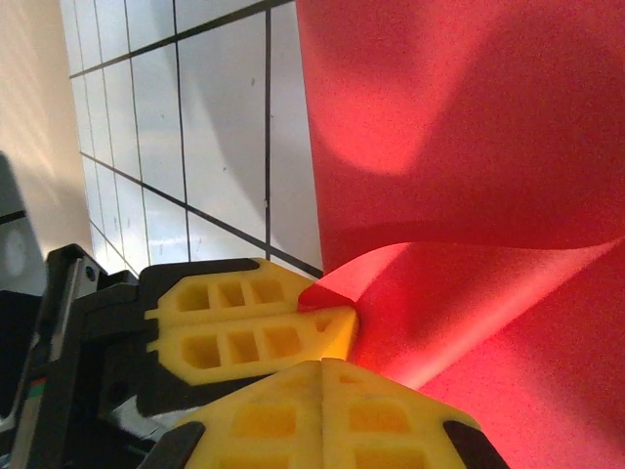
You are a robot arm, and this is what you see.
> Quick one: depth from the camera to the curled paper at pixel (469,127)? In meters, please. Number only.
0.093
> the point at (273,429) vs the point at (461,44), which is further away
point at (461,44)
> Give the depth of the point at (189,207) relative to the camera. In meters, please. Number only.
0.247
